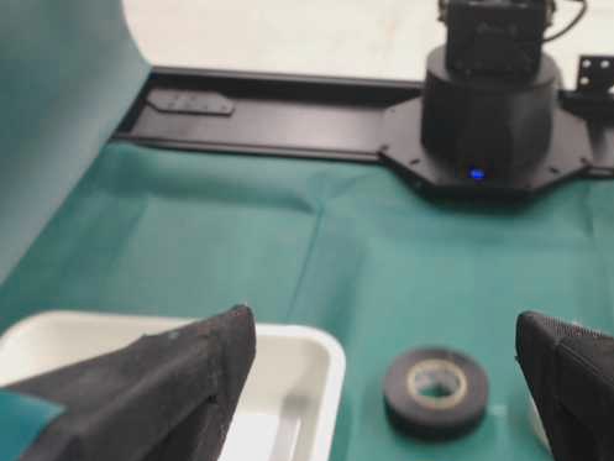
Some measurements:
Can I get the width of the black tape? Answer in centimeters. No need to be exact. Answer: 6
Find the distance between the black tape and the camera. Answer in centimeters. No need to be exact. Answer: 52
